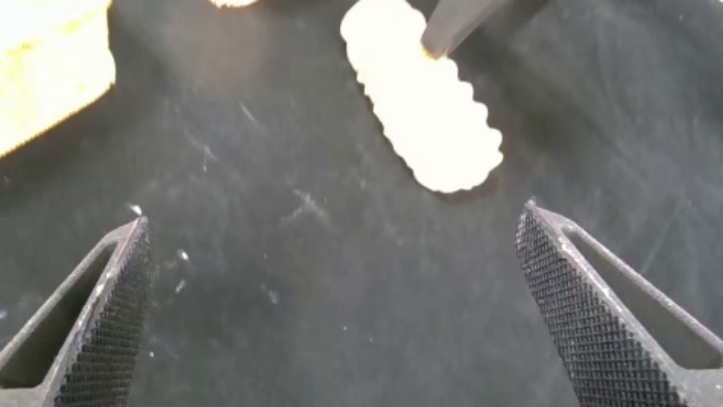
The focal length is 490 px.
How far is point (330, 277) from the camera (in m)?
0.27
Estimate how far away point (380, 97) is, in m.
0.33
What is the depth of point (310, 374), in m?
0.24
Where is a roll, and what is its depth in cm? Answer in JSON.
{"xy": [423, 97], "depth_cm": 31.2}
